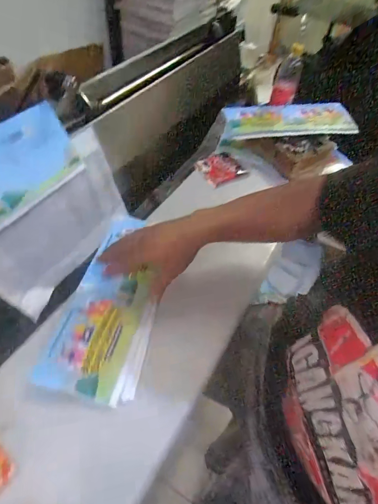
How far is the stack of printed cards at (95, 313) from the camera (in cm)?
51.4
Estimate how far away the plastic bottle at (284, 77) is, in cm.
77.3
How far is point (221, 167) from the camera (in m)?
0.730
